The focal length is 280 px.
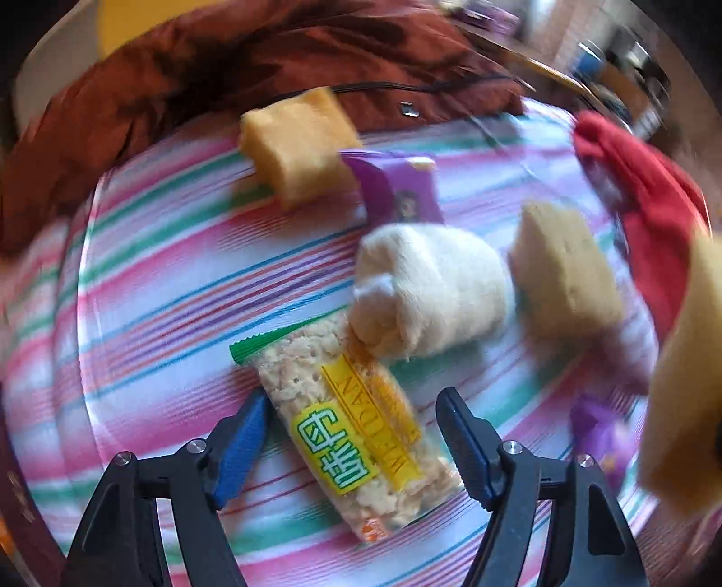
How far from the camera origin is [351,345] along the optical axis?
0.352 ft

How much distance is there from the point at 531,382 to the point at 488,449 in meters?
0.082

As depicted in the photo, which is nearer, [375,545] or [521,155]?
[375,545]

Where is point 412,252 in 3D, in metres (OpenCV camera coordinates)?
(0.022, -0.024, 0.101)

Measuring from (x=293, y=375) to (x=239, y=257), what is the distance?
75 mm

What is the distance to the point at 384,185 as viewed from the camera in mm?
126

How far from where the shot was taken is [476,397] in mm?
126

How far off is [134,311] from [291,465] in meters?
0.118

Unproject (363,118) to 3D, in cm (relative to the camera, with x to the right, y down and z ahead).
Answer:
(0.6, -14.5, 16.7)

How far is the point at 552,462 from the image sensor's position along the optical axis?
64mm

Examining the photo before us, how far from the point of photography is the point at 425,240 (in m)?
0.105

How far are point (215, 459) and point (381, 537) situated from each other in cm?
7.5

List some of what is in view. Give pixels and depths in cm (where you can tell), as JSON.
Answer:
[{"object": "purple snack packet", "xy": [397, 190], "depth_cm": 12.6}, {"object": "rolled white sock", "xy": [429, 294], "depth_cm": 9.7}, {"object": "clear cracker packet", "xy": [348, 434]}]

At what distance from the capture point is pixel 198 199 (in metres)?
0.148

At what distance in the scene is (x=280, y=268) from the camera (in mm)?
138

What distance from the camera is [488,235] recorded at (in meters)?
0.160

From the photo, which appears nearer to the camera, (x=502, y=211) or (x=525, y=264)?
(x=525, y=264)

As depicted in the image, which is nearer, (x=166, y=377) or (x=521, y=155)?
(x=166, y=377)
